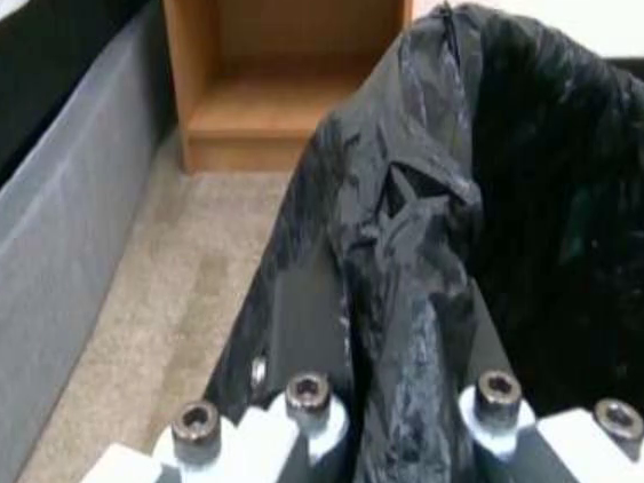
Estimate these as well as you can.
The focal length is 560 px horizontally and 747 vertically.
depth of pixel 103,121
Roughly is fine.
About 782 mm.
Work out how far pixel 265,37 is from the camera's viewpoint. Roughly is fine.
About 1212 mm.
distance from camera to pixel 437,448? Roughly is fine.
About 84 mm.
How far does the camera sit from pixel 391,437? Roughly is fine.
About 86 mm.
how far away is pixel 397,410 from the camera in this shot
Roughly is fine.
About 89 mm.
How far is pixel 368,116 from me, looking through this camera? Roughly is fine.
About 133 mm.
